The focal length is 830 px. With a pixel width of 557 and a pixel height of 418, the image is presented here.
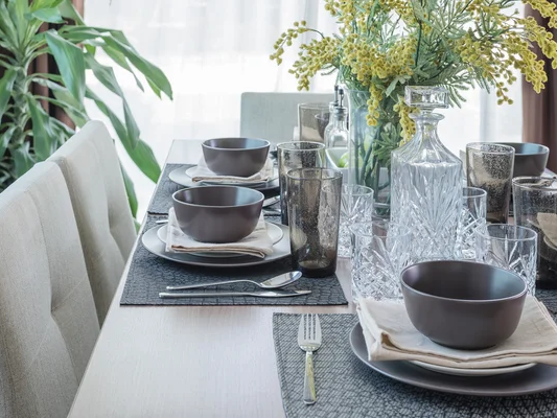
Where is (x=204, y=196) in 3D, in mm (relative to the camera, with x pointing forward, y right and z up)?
(1475, -133, 21)

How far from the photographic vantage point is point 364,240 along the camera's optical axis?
1135 mm

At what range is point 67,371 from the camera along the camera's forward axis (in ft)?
4.38

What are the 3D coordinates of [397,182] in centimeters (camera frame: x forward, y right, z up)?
(134, 19, 4)

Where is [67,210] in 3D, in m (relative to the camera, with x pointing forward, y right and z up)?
(1.53, -0.39, 0.00)

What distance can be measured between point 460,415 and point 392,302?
0.70ft

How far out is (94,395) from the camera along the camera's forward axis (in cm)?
89

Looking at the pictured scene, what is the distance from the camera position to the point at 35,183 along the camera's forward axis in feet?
4.57

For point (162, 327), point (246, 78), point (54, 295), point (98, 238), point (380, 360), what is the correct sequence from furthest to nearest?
point (246, 78) → point (98, 238) → point (54, 295) → point (162, 327) → point (380, 360)

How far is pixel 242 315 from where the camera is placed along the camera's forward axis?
3.73ft

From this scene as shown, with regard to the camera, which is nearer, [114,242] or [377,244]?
[377,244]

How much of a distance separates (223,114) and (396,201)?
2.58 metres

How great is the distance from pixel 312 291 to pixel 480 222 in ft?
0.98

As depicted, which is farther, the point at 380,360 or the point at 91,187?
the point at 91,187

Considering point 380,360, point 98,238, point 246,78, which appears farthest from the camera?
point 246,78

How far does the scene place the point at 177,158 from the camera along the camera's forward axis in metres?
2.17

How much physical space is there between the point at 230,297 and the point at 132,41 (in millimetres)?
2771

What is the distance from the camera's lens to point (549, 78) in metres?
3.57

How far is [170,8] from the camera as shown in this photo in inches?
146

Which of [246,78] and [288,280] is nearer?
[288,280]

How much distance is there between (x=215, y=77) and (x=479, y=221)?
8.66 ft

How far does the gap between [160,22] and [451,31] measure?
2549mm

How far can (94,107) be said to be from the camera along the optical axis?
392 cm
